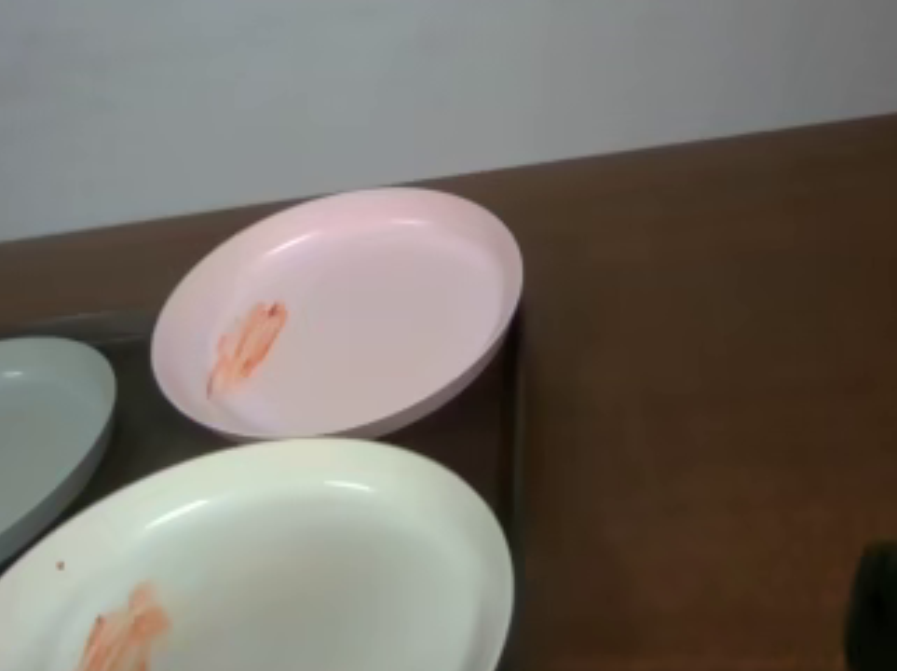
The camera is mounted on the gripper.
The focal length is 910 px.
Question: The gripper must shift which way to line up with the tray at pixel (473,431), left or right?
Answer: right

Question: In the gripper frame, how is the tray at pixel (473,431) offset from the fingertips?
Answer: 2.7 centimetres right, 16.1 centimetres down, 25.0 centimetres forward

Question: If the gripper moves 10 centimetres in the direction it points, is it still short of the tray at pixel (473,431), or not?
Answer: Yes

